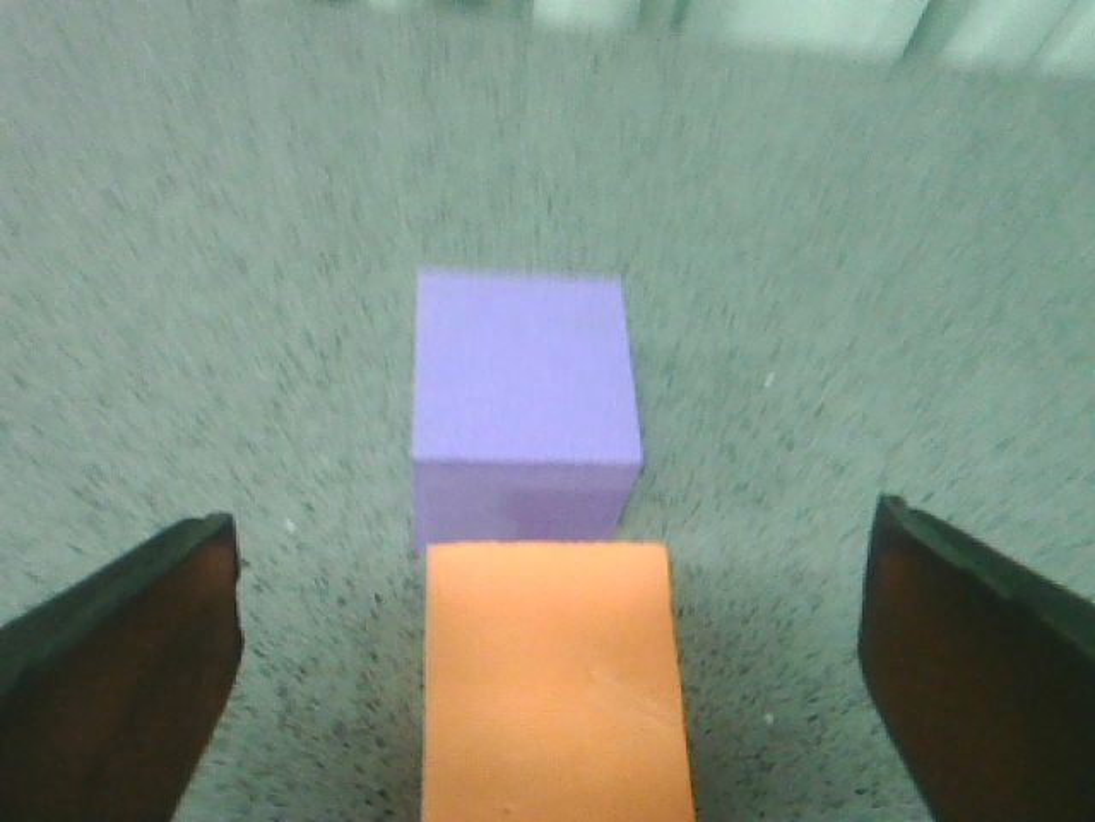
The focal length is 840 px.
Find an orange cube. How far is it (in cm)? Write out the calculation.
Position in the image: (556, 677)
Opposite edges: (425, 681), (680, 681)
Apparent size = 680 − 425 = 255 px
Actual size ≈ 5.6 cm
Depth = focal length × actual size / apparent size = 840 × 5.6 / 255 = 18.4 cm
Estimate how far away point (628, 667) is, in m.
0.187
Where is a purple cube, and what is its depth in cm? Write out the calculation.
Position in the image: (522, 403)
Opposite edges: (414, 410), (637, 410)
Apparent size = 637 − 414 = 223 px
Actual size ≈ 5.9 cm
Depth = focal length × actual size / apparent size = 840 × 5.9 / 223 = 22.2 cm
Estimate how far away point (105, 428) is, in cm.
26.8
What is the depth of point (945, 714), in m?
0.081
